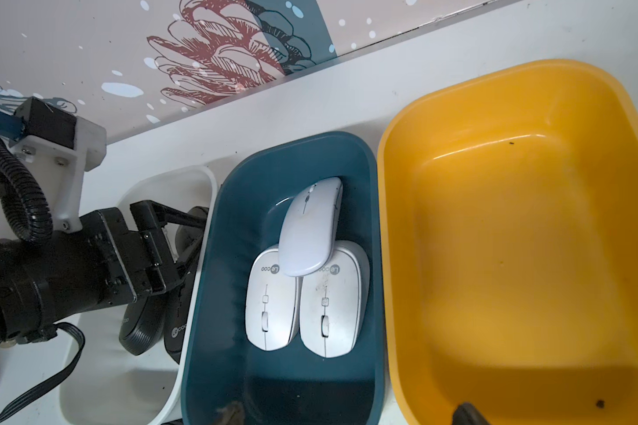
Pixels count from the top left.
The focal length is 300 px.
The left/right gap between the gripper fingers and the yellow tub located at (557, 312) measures 15.2 centimeters to the right.
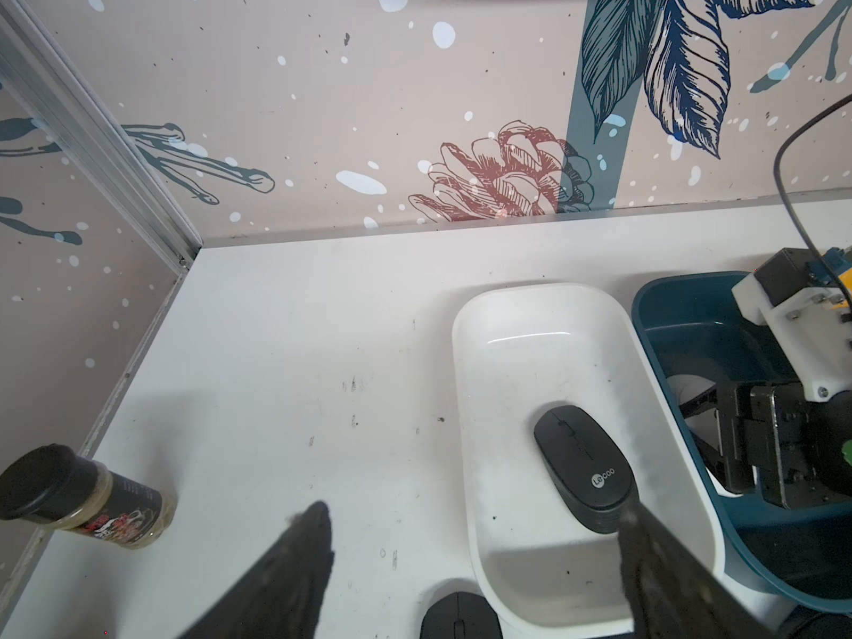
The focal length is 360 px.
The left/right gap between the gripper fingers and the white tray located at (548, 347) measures 8.1 centimeters to the right.
